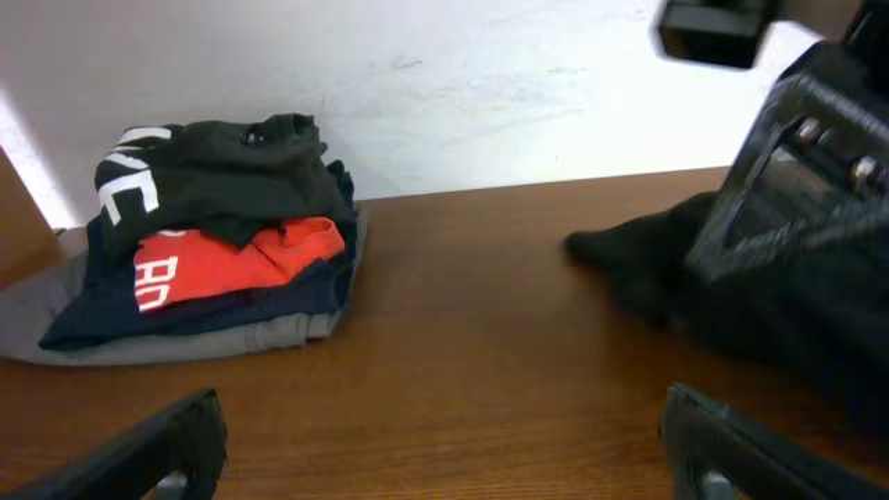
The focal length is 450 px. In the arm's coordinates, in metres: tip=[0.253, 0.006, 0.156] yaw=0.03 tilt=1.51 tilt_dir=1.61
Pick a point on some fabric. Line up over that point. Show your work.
Fabric: pixel (192, 265)
Going straight down, the gripper lands: below the image
Gap right in the image: about -0.211 m
Gap up in the image: about 0.239 m
Image right, in the arm's axes = (cos(yaw), sin(yaw)) = (cos(0.03), sin(0.03)) = (1.000, 0.030)
Image up, in the arm's axes = (-sin(yaw), cos(yaw)) = (-0.030, 1.000)
Move = gap right * image right + gap up * image up = -0.211 * (1.000, 0.030) + 0.239 * (-0.030, 1.000) = (-0.218, 0.233) m
New position = tip + move = (0.253, 0.006) + (-0.218, 0.233) = (0.035, 0.239) m
Length of the move = sqrt((-0.218)^2 + 0.233^2) = 0.319 m
Lined up before the move (within 0.02 m)? 0.319 >= 0.02, so no
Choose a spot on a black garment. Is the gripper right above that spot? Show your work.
Black garment: pixel (785, 327)
Going straight down, the gripper lands: below the image
Gap right in the image: about 0.232 m
Gap up in the image: about 0.185 m
Image right, in the arm's axes = (cos(yaw), sin(yaw)) = (cos(0.03), sin(0.03)) = (1.000, 0.030)
Image up, in the arm's axes = (-sin(yaw), cos(yaw)) = (-0.030, 1.000)
Move = gap right * image right + gap up * image up = 0.232 * (1.000, 0.030) + 0.185 * (-0.030, 1.000) = (0.226, 0.192) m
New position = tip + move = (0.253, 0.006) + (0.226, 0.192) = (0.479, 0.198) m
Length of the move = sqrt(0.226^2 + 0.192^2) = 0.297 m
Lined up (within 0.02 m)? 0.297 >= 0.02, so no
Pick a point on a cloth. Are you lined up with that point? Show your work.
Cloth: pixel (220, 178)
Going straight down, the gripper lands: below the image
Gap right in the image: about -0.193 m
Gap up in the image: about 0.293 m
Image right, in the arm's axes = (cos(yaw), sin(yaw)) = (cos(0.03), sin(0.03)) = (1.000, 0.030)
Image up, in the arm's axes = (-sin(yaw), cos(yaw)) = (-0.030, 1.000)
Move = gap right * image right + gap up * image up = -0.193 * (1.000, 0.030) + 0.293 * (-0.030, 1.000) = (-0.202, 0.287) m
New position = tip + move = (0.253, 0.006) + (-0.202, 0.287) = (0.051, 0.293) m
Length of the move = sqrt((-0.202)^2 + 0.287^2) = 0.351 m
Lined up (within 0.02 m)? 0.351 >= 0.02, so no
